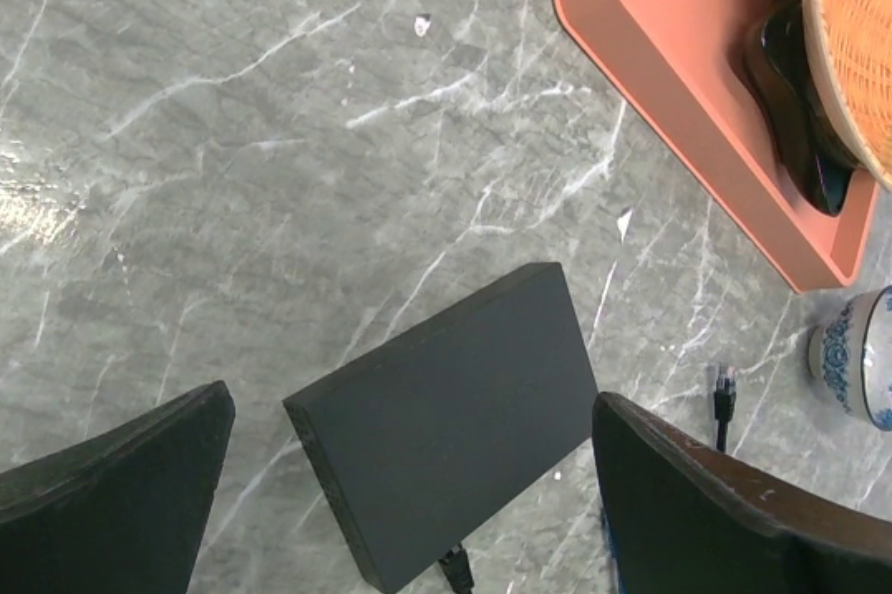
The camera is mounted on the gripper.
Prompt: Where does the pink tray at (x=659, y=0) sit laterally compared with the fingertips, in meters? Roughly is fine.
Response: The horizontal offset in the image from the tool tip to the pink tray at (x=659, y=0) is 0.14 meters right.

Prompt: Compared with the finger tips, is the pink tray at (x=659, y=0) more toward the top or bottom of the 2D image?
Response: The pink tray at (x=659, y=0) is nearer the top of the 2D image than the finger tips.

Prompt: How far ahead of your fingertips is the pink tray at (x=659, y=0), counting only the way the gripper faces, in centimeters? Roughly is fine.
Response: The forward offset of the pink tray at (x=659, y=0) from the gripper's fingertips along the approach axis is 33 centimeters.

